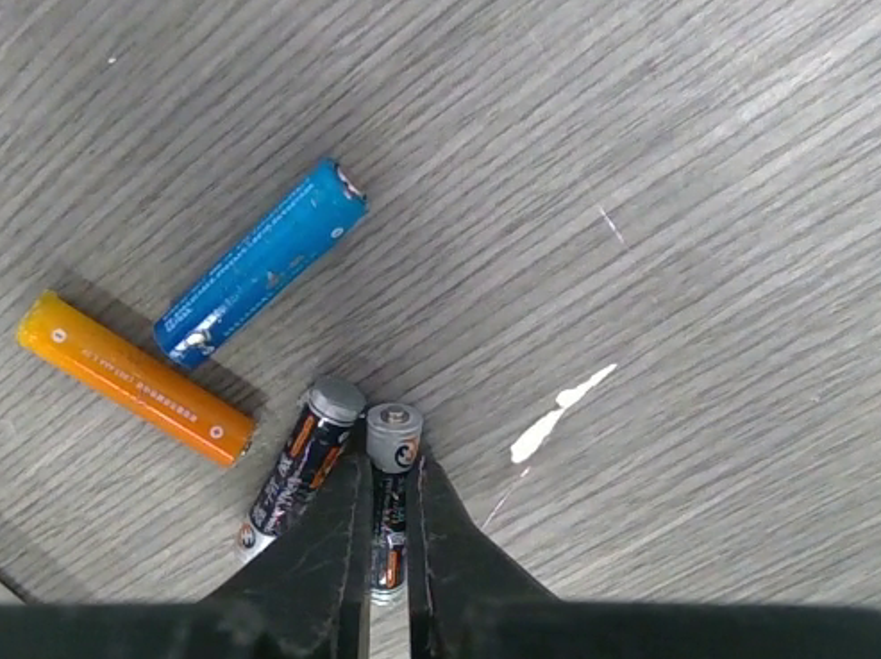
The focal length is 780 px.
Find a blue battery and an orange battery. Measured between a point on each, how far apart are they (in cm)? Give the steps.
Blue battery: at (322, 209), depth ≈ 11.8 cm
Orange battery: at (70, 340), depth ≈ 13.0 cm
Offset in the image plane ≈ 4.8 cm
Depth offset = 13.0 - 11.8 = 1.2 cm
Straight-line distance = √(offset in the image plane² + depth offset²) = √(4.8² + 1.2²) = 4.9 cm
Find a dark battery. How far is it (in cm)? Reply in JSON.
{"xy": [333, 399], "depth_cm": 13.7}
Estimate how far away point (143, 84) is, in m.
0.119
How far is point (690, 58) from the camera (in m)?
0.114
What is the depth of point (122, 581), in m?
0.168
